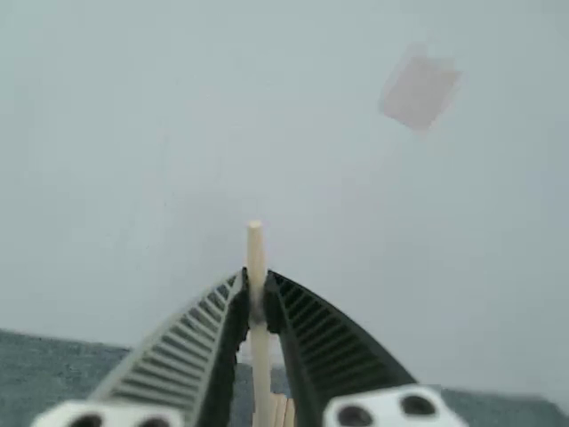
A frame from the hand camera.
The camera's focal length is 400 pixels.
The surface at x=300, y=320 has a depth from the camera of 105 mm.
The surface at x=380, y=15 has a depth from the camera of 406 mm.
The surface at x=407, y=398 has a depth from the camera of 75 mm.
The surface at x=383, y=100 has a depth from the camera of 431 mm.
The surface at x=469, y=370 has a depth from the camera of 566 mm.
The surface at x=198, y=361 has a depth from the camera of 90 mm.
